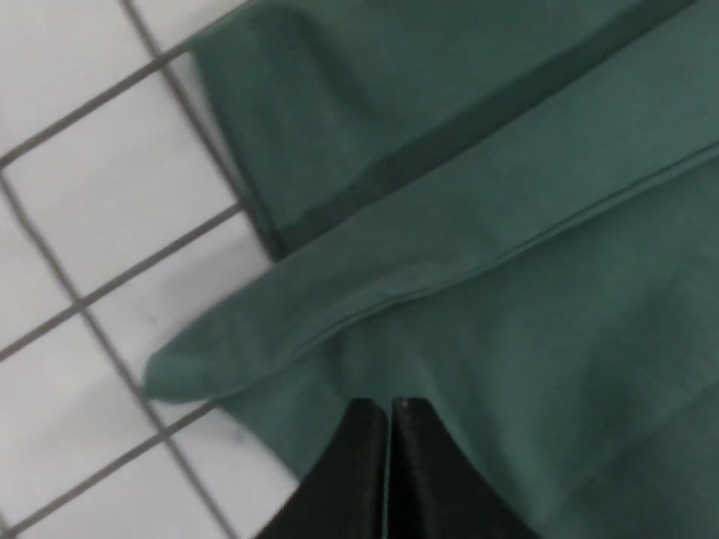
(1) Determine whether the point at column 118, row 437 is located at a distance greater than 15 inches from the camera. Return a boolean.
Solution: false
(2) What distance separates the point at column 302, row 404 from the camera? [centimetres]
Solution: 17.8 centimetres
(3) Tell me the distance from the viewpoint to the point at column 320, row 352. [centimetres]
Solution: 17.6 centimetres
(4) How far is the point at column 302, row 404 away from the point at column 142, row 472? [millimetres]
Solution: 46 millimetres
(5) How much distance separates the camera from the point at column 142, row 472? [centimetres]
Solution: 17.9 centimetres
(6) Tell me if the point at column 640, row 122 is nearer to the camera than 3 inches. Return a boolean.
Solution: false
